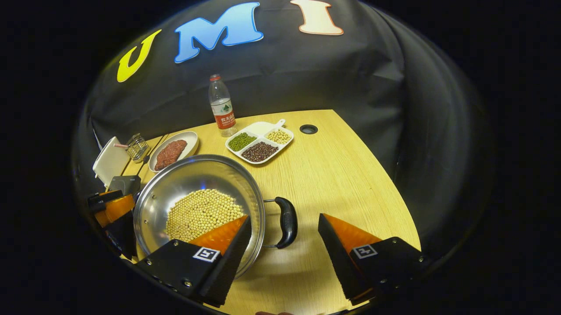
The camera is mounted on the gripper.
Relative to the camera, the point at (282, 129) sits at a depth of 38.7 centimetres.
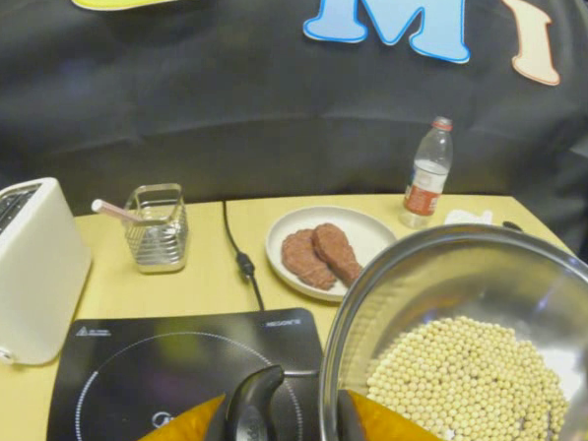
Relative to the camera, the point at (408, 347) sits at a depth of 20.7 centimetres.
